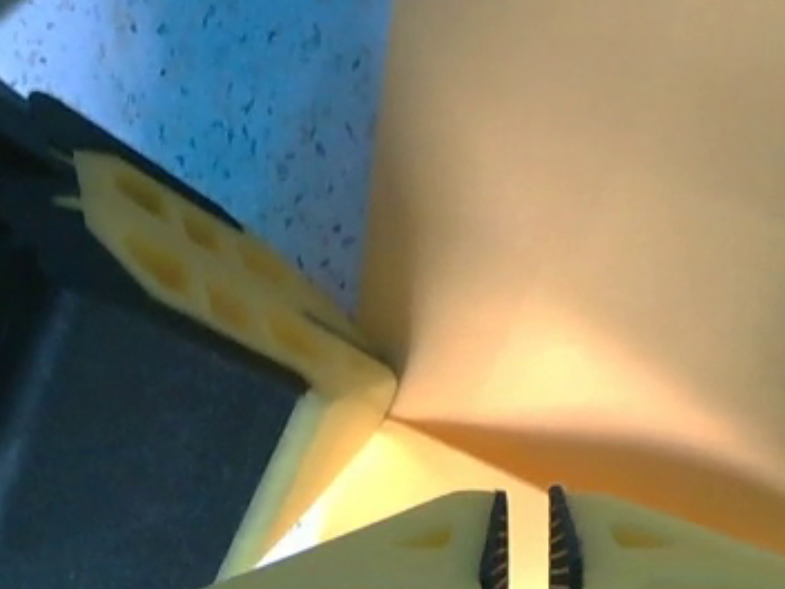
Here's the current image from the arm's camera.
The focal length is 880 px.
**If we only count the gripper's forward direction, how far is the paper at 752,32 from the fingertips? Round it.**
Close to 0.05 m.

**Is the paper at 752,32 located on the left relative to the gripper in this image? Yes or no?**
No.

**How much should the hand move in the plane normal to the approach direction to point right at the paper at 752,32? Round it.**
Move the gripper 0.03 m to the right and 0.04 m up.

